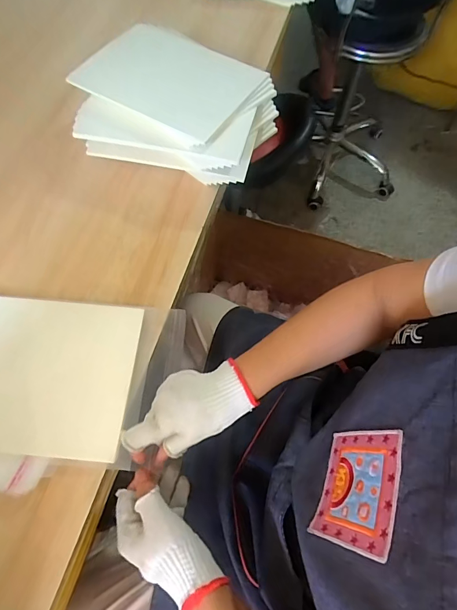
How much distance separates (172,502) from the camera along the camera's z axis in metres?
0.411

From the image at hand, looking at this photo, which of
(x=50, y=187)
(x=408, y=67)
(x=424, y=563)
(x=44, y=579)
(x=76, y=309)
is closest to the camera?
(x=424, y=563)

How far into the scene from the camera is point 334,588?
235 millimetres

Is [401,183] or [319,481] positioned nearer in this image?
[319,481]

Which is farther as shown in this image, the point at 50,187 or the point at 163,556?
the point at 50,187

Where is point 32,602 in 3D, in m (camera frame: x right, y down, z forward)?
(-0.189, 0.287, 0.351)

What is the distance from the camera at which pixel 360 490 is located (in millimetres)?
261

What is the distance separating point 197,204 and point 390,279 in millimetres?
325

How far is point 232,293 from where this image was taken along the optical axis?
1270 mm

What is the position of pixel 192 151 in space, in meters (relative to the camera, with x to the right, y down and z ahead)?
(-0.052, -0.218, 0.520)

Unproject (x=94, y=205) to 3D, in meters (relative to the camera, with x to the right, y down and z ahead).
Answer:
(-0.202, -0.150, 0.548)

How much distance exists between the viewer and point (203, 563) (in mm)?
341

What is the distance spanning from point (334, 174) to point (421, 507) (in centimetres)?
171.2

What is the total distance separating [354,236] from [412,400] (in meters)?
1.418

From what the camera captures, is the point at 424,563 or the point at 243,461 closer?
the point at 424,563

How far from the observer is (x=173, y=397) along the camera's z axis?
38.1 centimetres

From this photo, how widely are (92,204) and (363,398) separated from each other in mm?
461

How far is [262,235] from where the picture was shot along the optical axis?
104.1cm

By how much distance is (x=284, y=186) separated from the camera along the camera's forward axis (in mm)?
1526

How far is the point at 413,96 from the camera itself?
1664 mm

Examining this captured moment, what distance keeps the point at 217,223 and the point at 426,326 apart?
0.820 meters

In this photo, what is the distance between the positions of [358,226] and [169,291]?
130.3cm

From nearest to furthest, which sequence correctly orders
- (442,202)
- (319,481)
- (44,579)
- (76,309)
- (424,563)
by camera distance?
(424,563), (319,481), (44,579), (76,309), (442,202)
